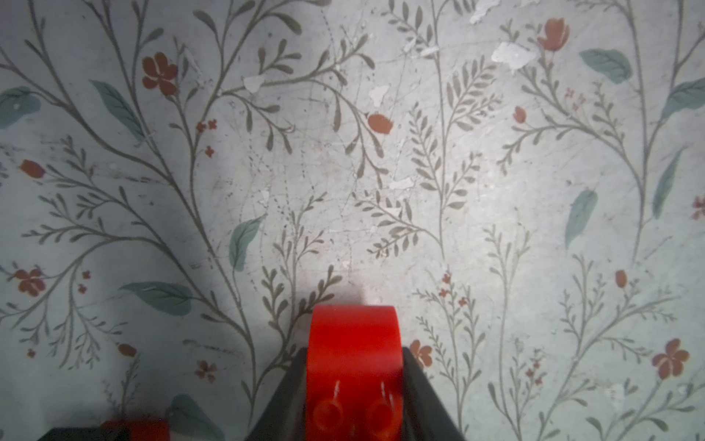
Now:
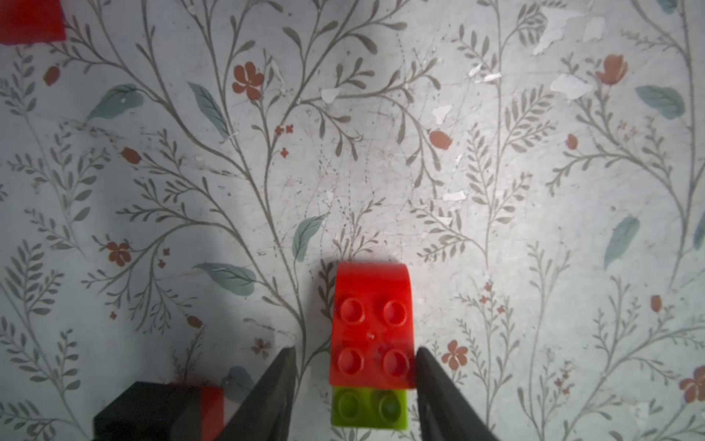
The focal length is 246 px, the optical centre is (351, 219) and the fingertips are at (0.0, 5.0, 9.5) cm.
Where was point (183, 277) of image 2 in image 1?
[109, 301]
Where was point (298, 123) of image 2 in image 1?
[221, 117]
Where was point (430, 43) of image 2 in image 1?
[358, 18]
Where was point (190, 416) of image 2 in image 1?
out of view
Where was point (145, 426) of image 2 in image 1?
out of view
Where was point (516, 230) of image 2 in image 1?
[471, 214]
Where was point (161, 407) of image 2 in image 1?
out of view
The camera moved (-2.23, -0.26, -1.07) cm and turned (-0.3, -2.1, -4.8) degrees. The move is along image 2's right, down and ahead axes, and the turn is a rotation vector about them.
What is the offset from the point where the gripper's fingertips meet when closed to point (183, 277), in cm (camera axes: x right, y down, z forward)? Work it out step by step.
Match in image 1: (109, 301)
Lens distortion: small
Corrected for the turn = (109, 301) rotated by (0.3, 2.1, 4.8) degrees = (121, 277)
Disparity in x = 121 - 183 = -62 px
Pixels from centre = 121 - 351 = -230 px
Depth = (focal length × move right - pixels from centre × move ahead) / disparity = (246 × (-2.23) - (-230) × (-1.07)) / (-62) = (-548.58 - 246.1) / (-62) = -794.68 / (-62) = 12.8 cm
Right of the camera ≈ -8.8 cm
Down from the camera ≈ 2.8 cm
Offset = (right, down, depth) - fingertips = (-8.8, 2.8, 12.8) - (0.0, 5.0, 9.5) = (-8.8, -2.2, 3.3) cm
Between the fingers? no
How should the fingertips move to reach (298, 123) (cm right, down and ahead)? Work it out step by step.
Match in image 1: (221, 117)
Lens distortion: small
Corrected for the turn = (221, 117) rotated by (0.3, 2.1, 4.8) degrees = (241, 107)
Disparity in x = 241 - 298 = -57 px
Pixels from centre = 241 - 351 = -110 px
Depth = (focal length × move right - pixels from centre × move ahead) / disparity = (246 × (-2.23) - (-110) × (-1.07)) / (-57) = (-548.58 - 117.7) / (-57) = -666.28 / (-57) = 11.7 cm
Right of the camera ≈ -2.6 cm
Down from the camera ≈ -4.3 cm
Offset = (right, down, depth) - fingertips = (-2.6, -4.3, 11.7) - (0.0, 5.0, 9.5) = (-2.6, -9.3, 2.2) cm
Between the fingers? no
